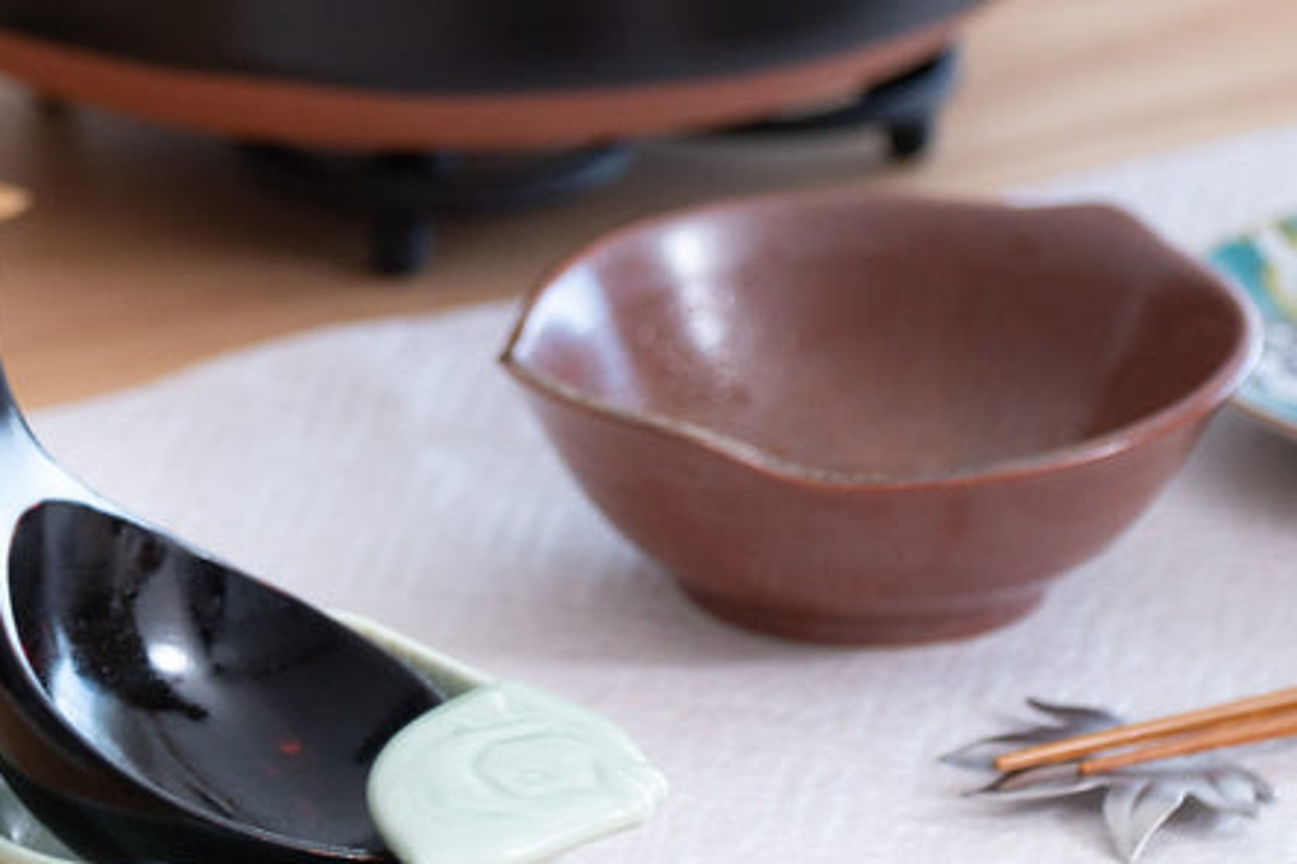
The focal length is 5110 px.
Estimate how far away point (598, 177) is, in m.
0.997
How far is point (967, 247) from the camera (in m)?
0.867
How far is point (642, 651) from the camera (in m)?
0.828
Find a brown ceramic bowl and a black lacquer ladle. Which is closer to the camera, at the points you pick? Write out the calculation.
Brown ceramic bowl: pixel (879, 396), depth ≈ 86.2 cm
Black lacquer ladle: pixel (24, 543), depth ≈ 74.8 cm
Compare the depths: 74.8 < 86.2
Answer: black lacquer ladle
